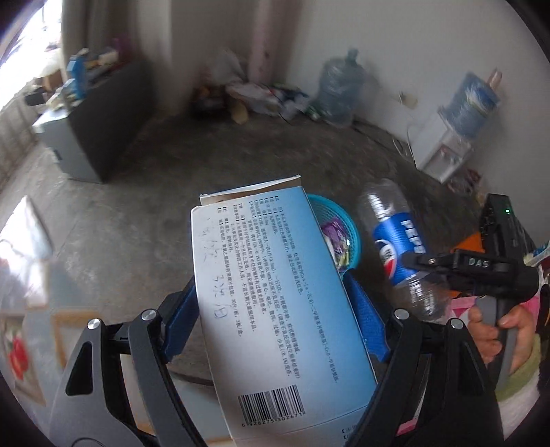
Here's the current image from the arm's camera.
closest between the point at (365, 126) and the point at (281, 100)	the point at (281, 100)
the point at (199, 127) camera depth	0.965m
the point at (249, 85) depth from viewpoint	1.044m
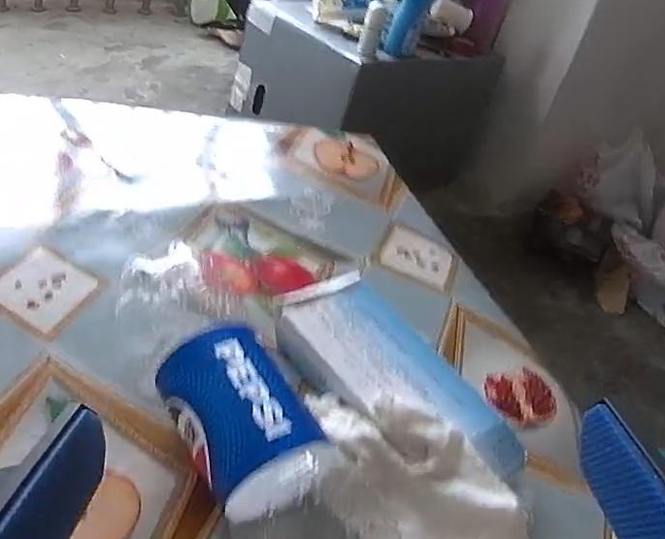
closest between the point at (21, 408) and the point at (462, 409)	the point at (21, 408)
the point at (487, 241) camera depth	1.455m
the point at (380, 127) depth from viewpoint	1.225m
